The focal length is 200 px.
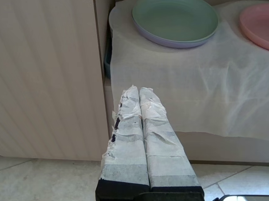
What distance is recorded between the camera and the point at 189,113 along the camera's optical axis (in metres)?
0.488

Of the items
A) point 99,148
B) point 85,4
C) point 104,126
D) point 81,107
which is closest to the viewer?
point 85,4

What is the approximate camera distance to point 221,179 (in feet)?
2.432

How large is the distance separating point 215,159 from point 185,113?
35.7cm

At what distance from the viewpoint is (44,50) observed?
343 mm

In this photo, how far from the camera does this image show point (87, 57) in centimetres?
35.5

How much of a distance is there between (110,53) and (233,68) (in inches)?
10.20

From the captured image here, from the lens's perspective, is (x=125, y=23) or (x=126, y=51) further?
(x=125, y=23)

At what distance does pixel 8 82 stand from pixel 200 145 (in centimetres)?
56.8

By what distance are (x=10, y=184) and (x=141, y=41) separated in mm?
687

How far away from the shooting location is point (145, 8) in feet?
1.666

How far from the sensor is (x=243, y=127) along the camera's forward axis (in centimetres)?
52.0

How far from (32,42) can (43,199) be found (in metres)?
0.573

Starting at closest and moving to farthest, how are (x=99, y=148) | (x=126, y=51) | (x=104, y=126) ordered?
1. (x=126, y=51)
2. (x=104, y=126)
3. (x=99, y=148)

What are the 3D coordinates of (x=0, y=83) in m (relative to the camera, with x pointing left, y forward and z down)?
(0.280, 0.403, -0.035)

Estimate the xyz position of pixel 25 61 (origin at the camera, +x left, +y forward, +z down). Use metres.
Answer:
(0.201, 0.359, -0.072)

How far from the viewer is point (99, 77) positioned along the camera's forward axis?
1.291 ft

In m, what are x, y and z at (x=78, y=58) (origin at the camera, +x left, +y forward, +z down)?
(0.101, 0.357, -0.075)

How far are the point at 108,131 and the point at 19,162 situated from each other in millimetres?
446

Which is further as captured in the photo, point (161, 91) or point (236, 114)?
point (236, 114)

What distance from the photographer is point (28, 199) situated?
2.176 ft

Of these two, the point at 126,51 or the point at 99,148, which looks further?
the point at 99,148

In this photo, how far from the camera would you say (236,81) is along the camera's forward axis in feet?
1.434
